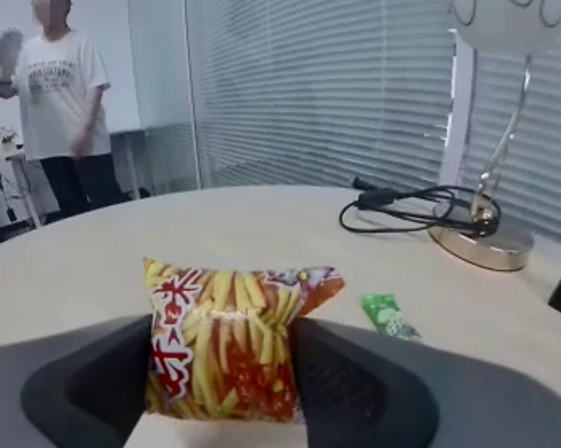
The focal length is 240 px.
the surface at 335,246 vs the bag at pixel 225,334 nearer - The bag at pixel 225,334.
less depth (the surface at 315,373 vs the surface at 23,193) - The surface at 315,373.
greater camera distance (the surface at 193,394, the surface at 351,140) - The surface at 351,140.
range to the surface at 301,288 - 0.096 m.
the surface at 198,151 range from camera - 1.161 m.
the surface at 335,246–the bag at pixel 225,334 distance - 0.238 m.
